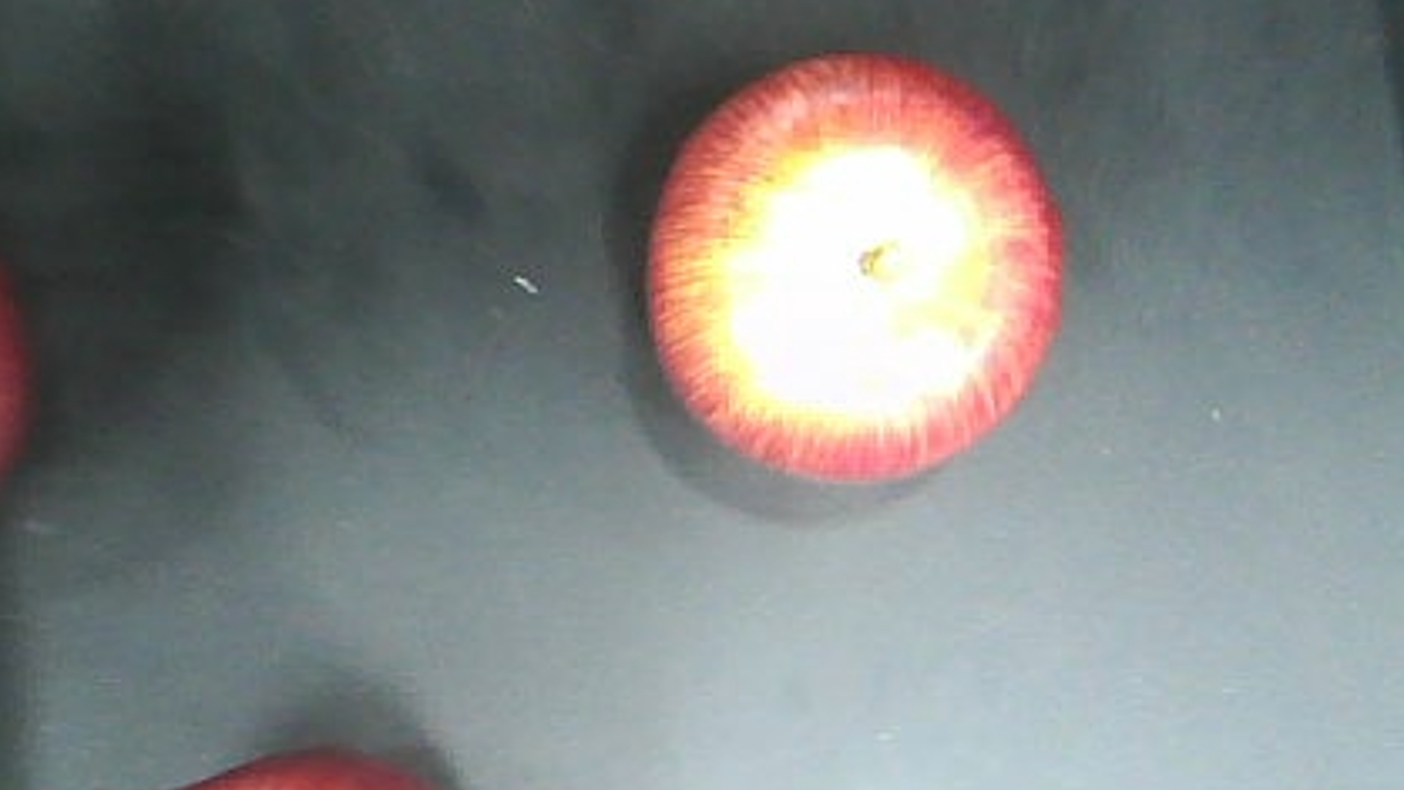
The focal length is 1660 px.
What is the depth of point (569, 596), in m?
0.352
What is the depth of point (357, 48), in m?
0.362
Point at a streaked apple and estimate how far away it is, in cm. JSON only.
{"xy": [854, 240], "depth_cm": 29.3}
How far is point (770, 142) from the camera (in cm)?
30.0
